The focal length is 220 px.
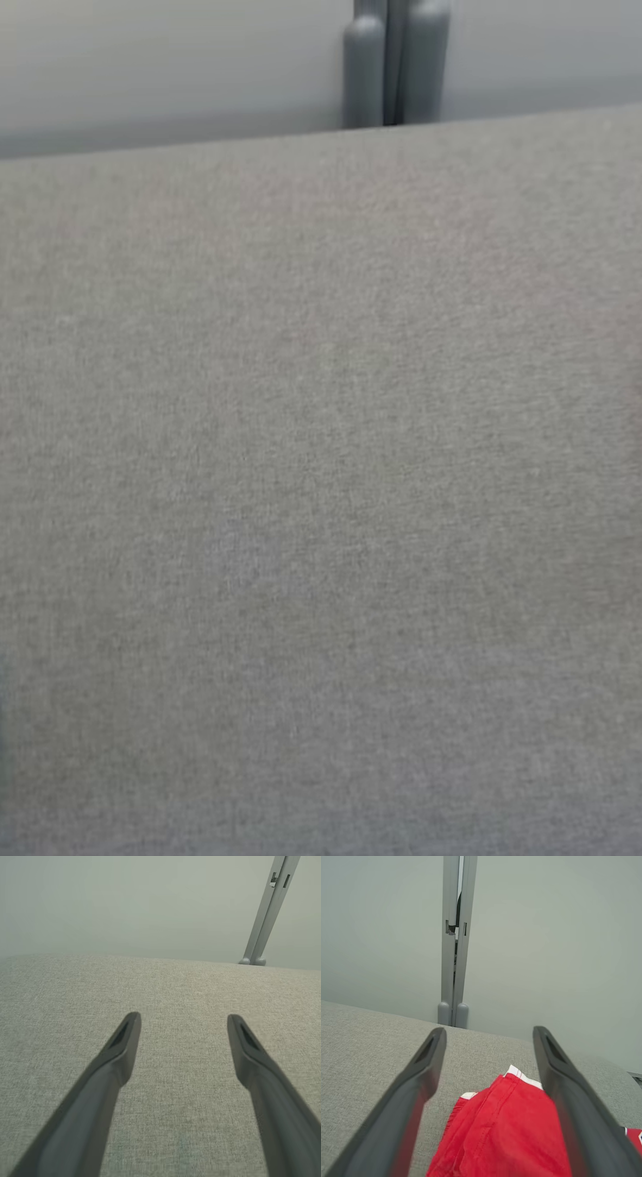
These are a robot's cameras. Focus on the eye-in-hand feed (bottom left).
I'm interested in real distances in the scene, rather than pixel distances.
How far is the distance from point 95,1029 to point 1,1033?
0.310ft

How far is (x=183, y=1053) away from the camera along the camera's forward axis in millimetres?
225

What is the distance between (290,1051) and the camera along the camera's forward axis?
23.5 cm

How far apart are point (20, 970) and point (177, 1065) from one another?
27.3 cm

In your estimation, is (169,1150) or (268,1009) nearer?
(169,1150)

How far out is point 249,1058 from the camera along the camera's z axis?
8.3 cm

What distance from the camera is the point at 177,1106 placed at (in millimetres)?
186

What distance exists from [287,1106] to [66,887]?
23.13 inches

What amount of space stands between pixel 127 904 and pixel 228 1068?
48.7cm

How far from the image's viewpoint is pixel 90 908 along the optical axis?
1.745ft

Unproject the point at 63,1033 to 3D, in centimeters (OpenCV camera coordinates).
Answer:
(-10.1, 1.7, 23.8)

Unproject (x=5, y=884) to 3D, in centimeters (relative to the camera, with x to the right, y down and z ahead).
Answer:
(-33.2, -28.3, 47.0)

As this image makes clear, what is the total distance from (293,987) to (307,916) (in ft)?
1.49

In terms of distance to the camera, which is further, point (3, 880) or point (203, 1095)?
point (3, 880)

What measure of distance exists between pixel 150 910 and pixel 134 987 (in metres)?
0.34

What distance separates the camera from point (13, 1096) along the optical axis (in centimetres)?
18.5

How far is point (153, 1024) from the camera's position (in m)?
0.25

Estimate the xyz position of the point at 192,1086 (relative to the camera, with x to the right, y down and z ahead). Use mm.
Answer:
(29, 64, 199)

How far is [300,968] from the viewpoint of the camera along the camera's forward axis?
0.75m

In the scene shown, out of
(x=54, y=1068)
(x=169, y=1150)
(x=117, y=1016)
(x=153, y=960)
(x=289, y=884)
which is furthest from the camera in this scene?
(x=289, y=884)

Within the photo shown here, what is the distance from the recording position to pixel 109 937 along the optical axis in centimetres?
59.0

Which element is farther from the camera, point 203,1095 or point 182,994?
point 182,994

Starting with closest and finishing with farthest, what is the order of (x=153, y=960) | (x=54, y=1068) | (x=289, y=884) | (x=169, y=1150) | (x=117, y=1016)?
(x=169, y=1150) → (x=54, y=1068) → (x=117, y=1016) → (x=153, y=960) → (x=289, y=884)
